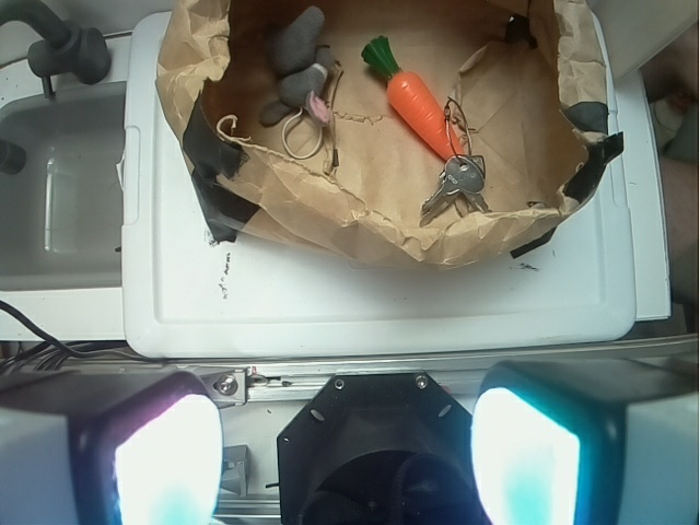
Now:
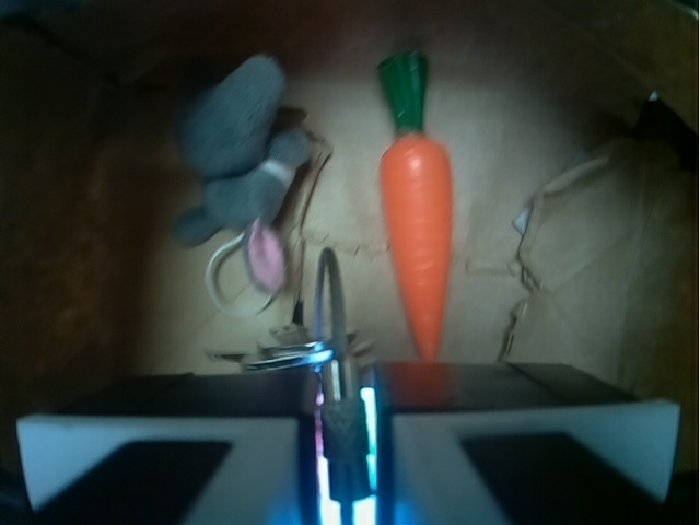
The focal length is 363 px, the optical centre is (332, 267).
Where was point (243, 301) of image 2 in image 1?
[303, 151]
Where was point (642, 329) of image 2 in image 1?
[535, 143]
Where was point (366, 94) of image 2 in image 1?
[358, 40]
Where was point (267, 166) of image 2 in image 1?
[315, 65]
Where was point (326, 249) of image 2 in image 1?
[347, 120]
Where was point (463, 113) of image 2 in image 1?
[411, 44]
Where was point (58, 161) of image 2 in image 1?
hidden
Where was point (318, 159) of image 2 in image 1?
[337, 73]
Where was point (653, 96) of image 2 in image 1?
[511, 19]
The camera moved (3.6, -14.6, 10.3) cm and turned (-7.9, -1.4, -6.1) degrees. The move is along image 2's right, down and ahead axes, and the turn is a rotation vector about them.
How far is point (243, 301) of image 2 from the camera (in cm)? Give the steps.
In image 1: (303, 151)
Lens distortion: small
With the camera's turn undone = (303, 151) rotated by (7.9, 1.4, 6.1) degrees = (326, 91)
Disparity in y = 91 − 301 = -210 px
Pixels from centre = 91 − 267 = -176 px
Depth = (focal length × move down − pixels from centre × move ahead) ÷ disparity = (363 × (-14.6) − (-176) × 10.3) ÷ (-210) = (-5299.8 − (-1812.8)) ÷ (-210) = -3487 ÷ (-210) = 16.6 cm
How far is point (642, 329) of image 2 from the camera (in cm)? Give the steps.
In image 1: (535, 143)
Lens distortion: too large to triangulate
Depth by eye ≈ 15.5 cm
